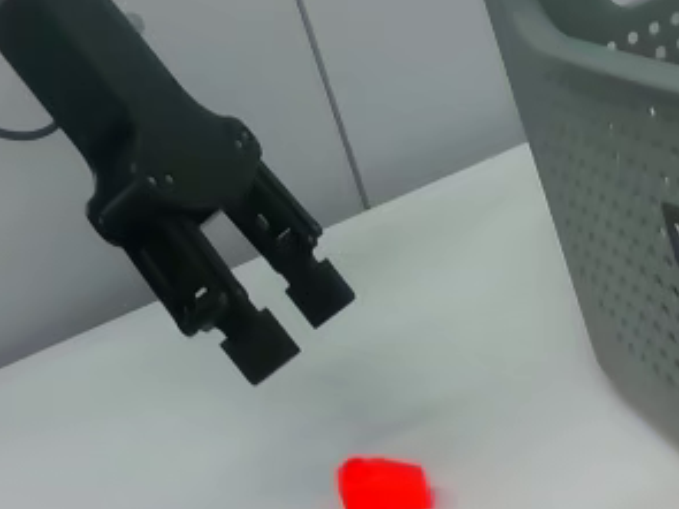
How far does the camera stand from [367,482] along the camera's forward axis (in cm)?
53.3

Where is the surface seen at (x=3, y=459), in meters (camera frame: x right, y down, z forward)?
(-0.167, 0.102, 0.686)

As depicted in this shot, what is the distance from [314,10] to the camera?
2.750ft

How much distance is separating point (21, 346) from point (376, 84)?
27.0 centimetres

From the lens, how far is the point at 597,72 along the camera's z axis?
1.362ft

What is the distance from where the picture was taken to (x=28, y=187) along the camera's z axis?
2.637ft

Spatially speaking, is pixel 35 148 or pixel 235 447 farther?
pixel 35 148

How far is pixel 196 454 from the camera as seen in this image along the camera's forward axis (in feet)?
2.058

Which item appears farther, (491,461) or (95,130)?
(491,461)

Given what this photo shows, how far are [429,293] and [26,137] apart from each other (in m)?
0.255

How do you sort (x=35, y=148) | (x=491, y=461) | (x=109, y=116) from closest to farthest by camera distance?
(x=109, y=116), (x=491, y=461), (x=35, y=148)

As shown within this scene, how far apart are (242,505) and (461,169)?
38.0cm

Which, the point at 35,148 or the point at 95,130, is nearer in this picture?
the point at 95,130

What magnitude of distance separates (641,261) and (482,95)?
43.6 centimetres

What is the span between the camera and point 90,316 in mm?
835

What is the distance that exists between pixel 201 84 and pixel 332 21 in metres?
0.089

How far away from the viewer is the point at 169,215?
0.464 metres

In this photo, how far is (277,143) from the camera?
85.2 centimetres

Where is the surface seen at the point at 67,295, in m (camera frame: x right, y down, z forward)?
(-0.163, 0.025, 0.828)

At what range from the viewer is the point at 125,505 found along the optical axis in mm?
606

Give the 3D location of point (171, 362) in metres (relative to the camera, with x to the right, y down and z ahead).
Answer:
(-0.088, 0.057, 0.726)

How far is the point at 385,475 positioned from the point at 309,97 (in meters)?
0.368

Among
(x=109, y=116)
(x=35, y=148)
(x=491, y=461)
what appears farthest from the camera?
(x=35, y=148)
